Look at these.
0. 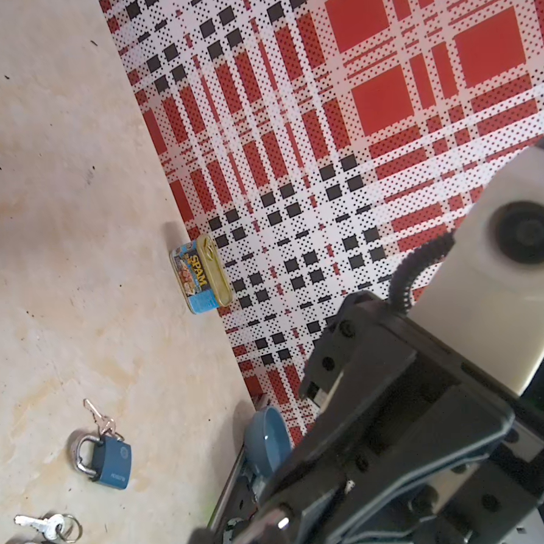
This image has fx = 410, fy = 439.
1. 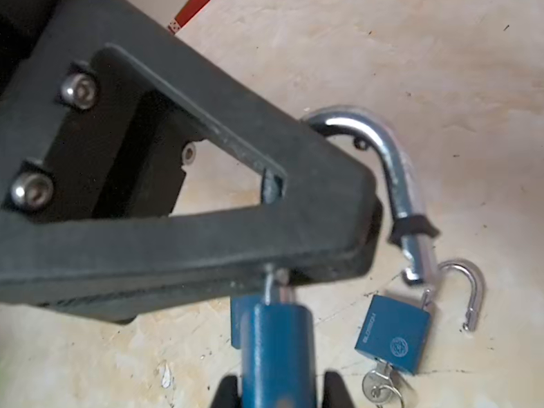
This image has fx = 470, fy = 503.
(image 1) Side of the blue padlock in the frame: right.
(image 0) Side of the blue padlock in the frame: left.
